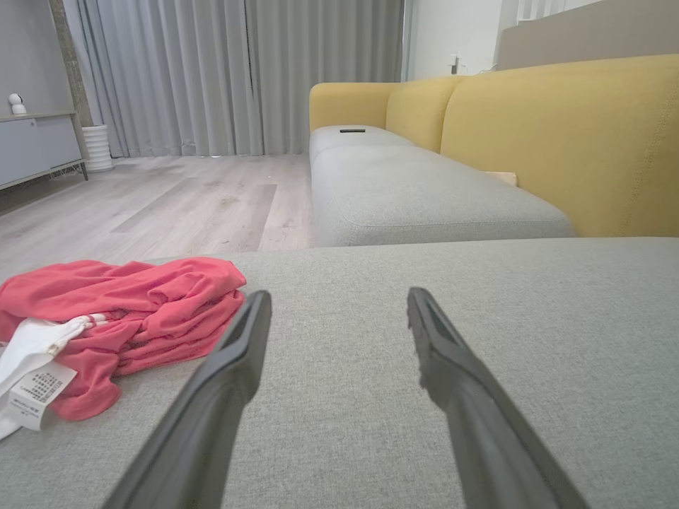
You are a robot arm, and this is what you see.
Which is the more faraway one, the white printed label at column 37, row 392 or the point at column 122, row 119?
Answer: It would be the point at column 122, row 119.
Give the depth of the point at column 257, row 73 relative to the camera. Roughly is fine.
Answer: Estimated at 350 cm.
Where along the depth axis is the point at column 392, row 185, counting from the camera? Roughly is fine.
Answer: Depth: 91 cm.
